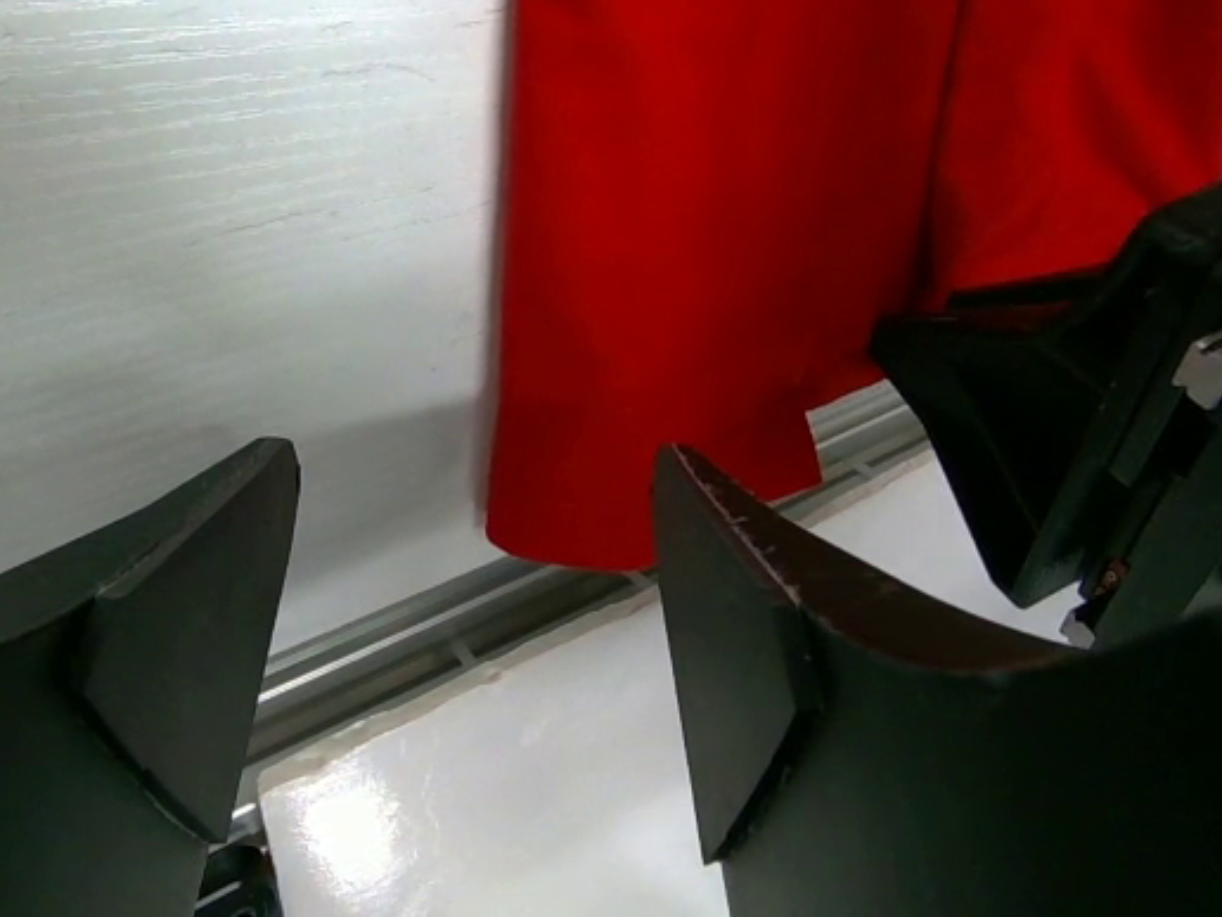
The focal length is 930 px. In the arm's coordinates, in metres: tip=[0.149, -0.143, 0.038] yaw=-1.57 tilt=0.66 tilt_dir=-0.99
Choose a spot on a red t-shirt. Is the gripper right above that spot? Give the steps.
Red t-shirt: pixel (759, 136)
Going straight down, the gripper lands at: (386, 378)
Offset right in the image ≈ 0.084 m
Offset up in the image ≈ 0.032 m
Image right, in the arm's axes = (cos(yaw), sin(yaw)) = (cos(-1.57), sin(-1.57)) = (0.001, -1.000)
Image up, in the arm's axes = (-sin(yaw), cos(yaw)) = (1.000, 0.001)
Move = offset right × image right + offset up × image up = 0.084 × (0.001, -1.000) + 0.032 × (1.000, 0.001) = (0.032, -0.084) m
Target = tip + move = (0.149, -0.143) + (0.032, -0.084) = (0.181, -0.227) m
Distance to move = √(0.032² + (-0.084)²) = 0.090 m
Lined up (within 0.02 m)? 0.090 ≥ 0.02, so no
